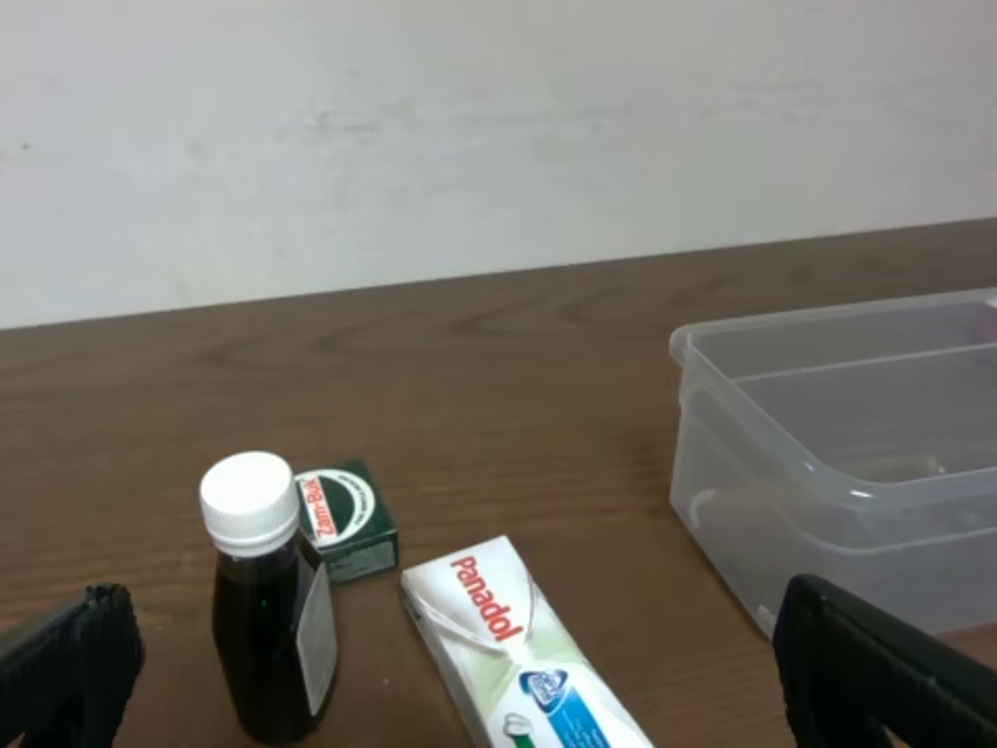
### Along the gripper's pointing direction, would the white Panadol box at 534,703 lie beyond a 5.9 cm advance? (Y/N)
Y

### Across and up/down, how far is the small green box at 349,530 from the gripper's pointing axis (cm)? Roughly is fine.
4 cm left, then 13 cm down

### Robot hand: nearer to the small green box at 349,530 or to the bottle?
the bottle

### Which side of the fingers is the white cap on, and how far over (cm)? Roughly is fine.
6 cm left

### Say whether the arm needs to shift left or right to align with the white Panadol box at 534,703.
right

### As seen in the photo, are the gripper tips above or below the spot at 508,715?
above

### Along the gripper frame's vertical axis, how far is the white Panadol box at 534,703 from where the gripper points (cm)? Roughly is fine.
13 cm down

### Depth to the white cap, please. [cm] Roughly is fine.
21 cm

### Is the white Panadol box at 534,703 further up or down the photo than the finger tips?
down

